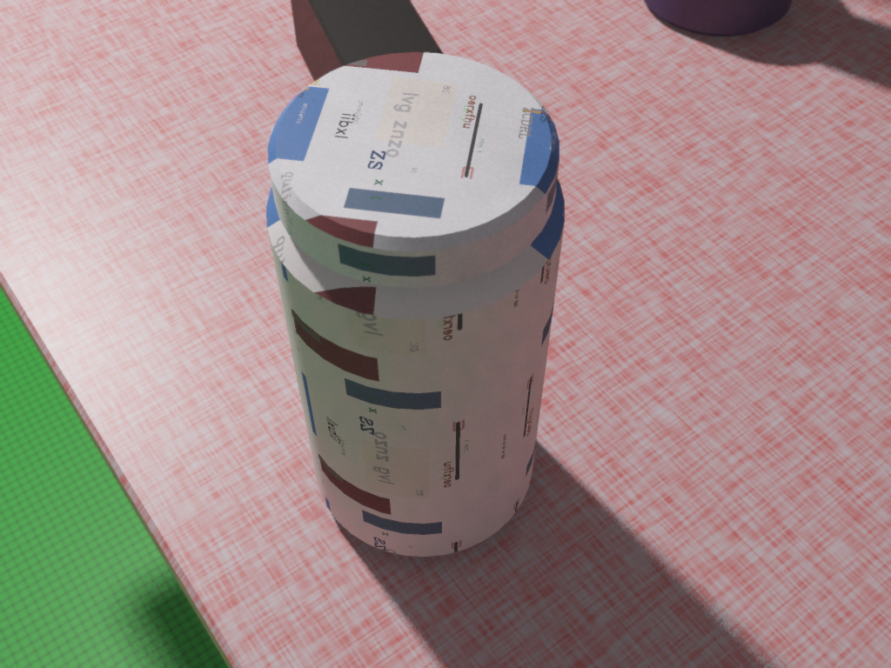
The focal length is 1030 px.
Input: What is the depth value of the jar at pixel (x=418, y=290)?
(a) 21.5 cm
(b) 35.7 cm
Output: (a)
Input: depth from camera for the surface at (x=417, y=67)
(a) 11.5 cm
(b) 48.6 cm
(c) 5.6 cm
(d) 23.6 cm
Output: (d)
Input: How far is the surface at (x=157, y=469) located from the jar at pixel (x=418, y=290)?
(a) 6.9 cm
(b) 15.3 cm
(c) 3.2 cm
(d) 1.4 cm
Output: (b)
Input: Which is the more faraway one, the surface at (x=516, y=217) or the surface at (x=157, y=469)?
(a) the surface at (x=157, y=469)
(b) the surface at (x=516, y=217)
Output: (a)
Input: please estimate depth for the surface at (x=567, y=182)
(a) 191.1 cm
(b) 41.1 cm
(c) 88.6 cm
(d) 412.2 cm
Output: (b)
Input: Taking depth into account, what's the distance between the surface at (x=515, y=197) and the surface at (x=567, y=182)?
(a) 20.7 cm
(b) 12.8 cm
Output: (a)
